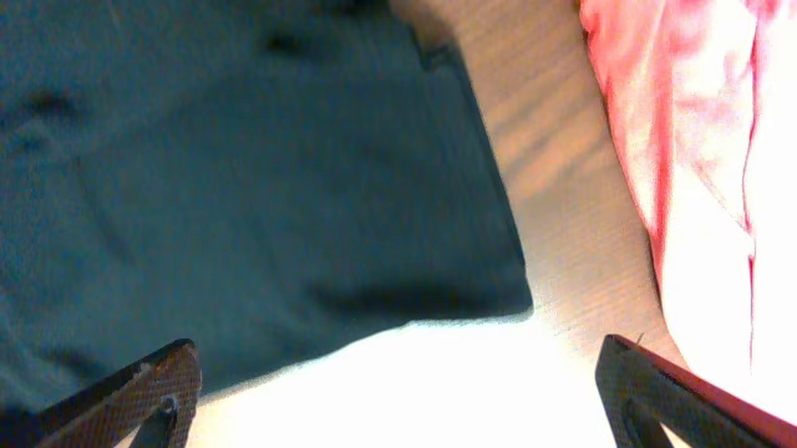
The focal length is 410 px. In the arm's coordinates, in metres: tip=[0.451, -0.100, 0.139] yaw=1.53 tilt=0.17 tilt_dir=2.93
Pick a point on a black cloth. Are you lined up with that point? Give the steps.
Black cloth: at (255, 204)
Spot straight below the gripper: (388, 216)
Offset right in the image: about -0.076 m
Offset up in the image: about 0.007 m
Image right, in the arm's axes = (cos(yaw), sin(yaw)) = (cos(1.53), sin(1.53)) = (0.041, 0.999)
Image up, in the arm's axes = (-sin(yaw), cos(yaw)) = (-0.999, 0.041)
Move = offset right * image right + offset up * image up = -0.076 * (0.041, 0.999) + 0.007 * (-0.999, 0.041) = (-0.010, -0.076) m
Goal = tip + move = (0.451, -0.100) + (-0.010, -0.076) = (0.441, -0.176) m
Length of the move = sqrt((-0.010)^2 + (-0.076)^2) = 0.077 m
Lined up (within 0.02 m)? 0.077 >= 0.02, so no
